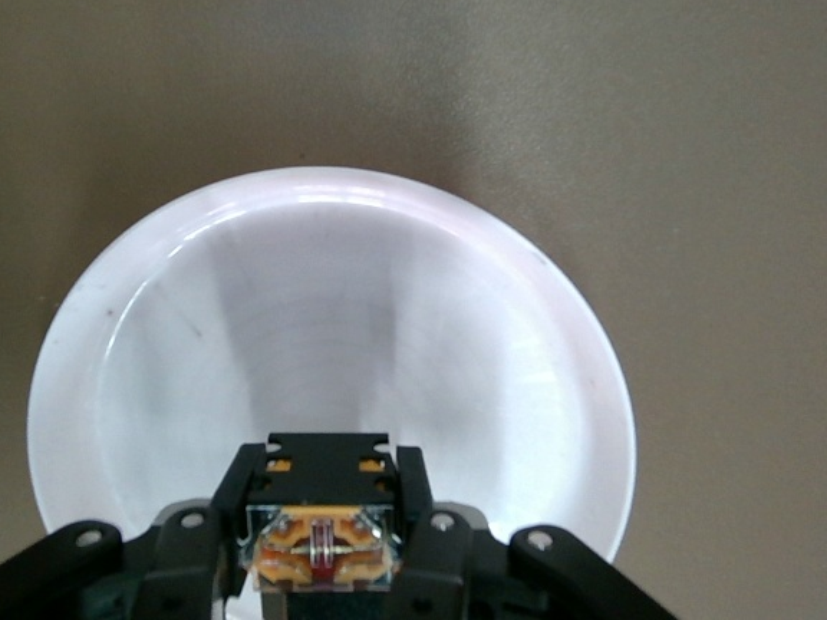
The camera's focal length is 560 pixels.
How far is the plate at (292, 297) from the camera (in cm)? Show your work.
Physical size ≈ 17.1 cm
Edge pixels: (43, 344), (619, 370)
Size in pixels = √((619 − 43)² + (370 − 344)²) = 577 px
Distance = focal length × physical size / size in pixels = 560 × 17.1 / 577 = 16.6 cm
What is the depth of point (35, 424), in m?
0.172
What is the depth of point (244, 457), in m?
0.148
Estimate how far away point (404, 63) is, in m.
0.160
